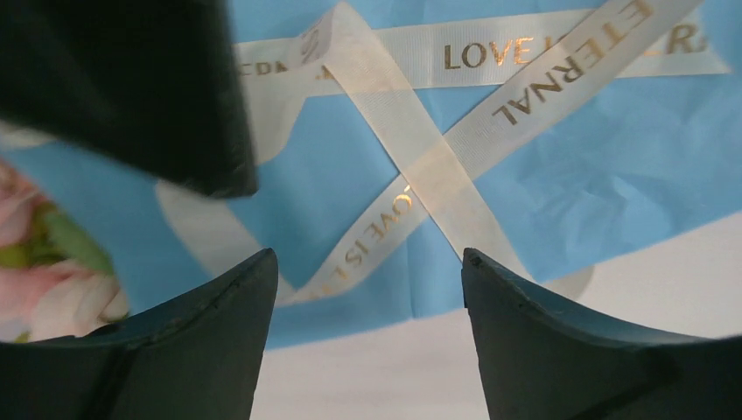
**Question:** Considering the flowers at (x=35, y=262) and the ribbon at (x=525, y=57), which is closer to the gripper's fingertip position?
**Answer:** ribbon

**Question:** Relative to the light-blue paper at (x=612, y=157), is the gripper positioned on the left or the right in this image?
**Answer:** left

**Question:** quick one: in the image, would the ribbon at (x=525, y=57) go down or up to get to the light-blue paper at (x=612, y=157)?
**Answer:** down

